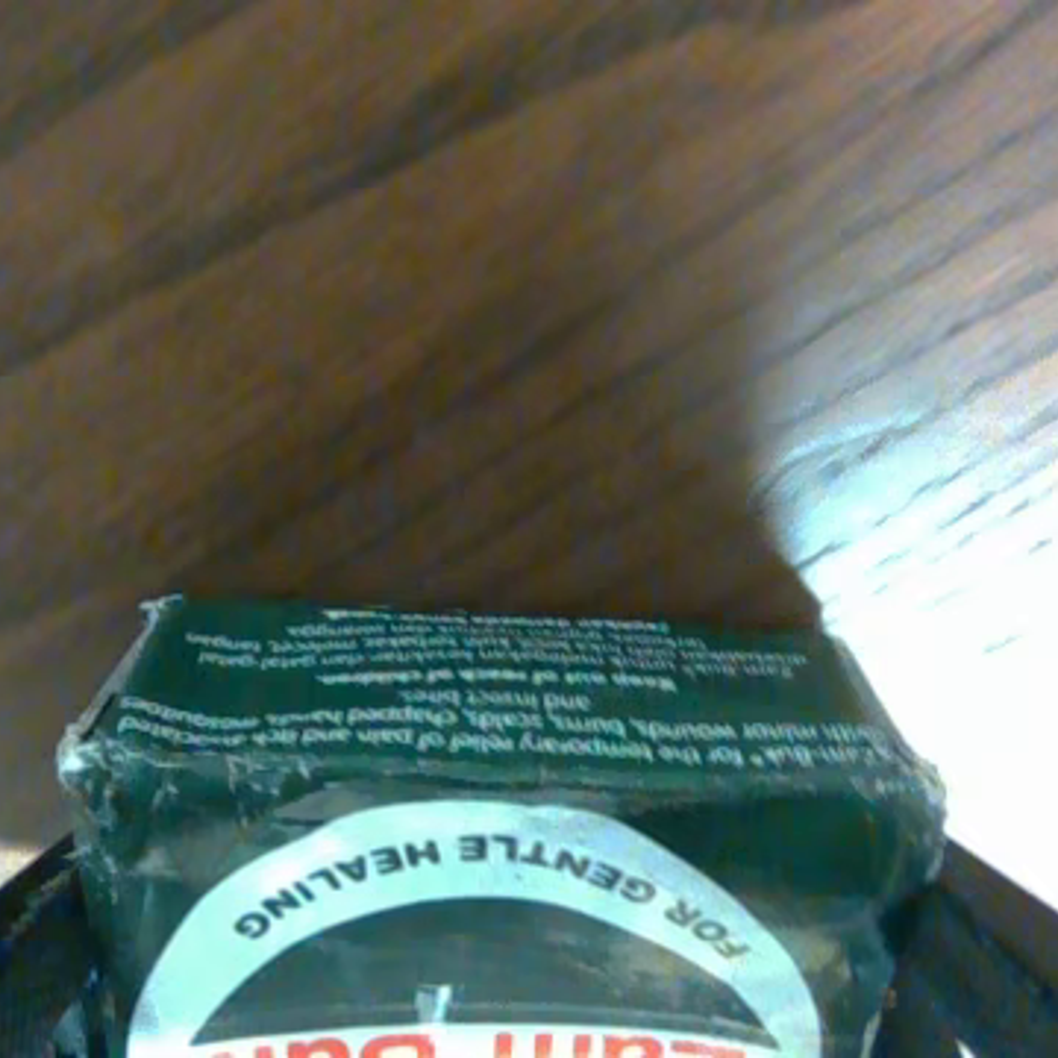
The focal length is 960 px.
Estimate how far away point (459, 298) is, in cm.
8.0
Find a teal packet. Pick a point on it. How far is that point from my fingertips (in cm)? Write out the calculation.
Where the fingertips would meet: at (453, 875), depth ≈ 9.5 cm
Teal packet: at (468, 836), depth ≈ 6.5 cm
Forward = object depth - fingertip depth = 6.5 - 9.5 = -3.0 cm
Right of the fingertips ≈ 0.1 cm
Down from the fingertips ≈ -1.4 cm
Straight-line distance = √(forward² + right² + down²) = √((-3.0)² + 0.1² + (-1.4)²) = 3.3 cm
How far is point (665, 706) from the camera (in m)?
0.073
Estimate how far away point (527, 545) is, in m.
0.088
